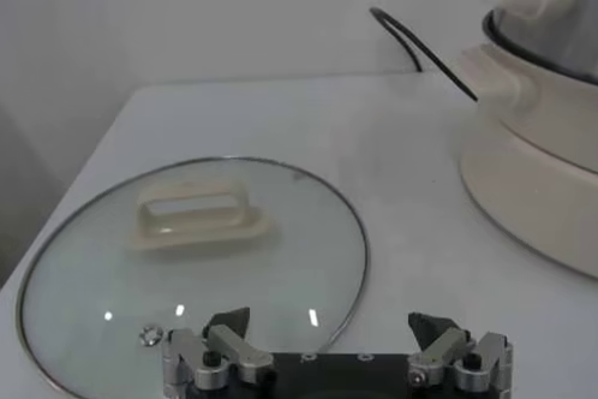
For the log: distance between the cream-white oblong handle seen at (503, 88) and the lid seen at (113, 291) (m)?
0.331 m.

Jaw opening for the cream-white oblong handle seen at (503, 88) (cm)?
3.4 cm.

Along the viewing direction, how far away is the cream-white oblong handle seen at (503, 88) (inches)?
11.1 in.

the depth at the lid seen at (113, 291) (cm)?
30.8 cm.

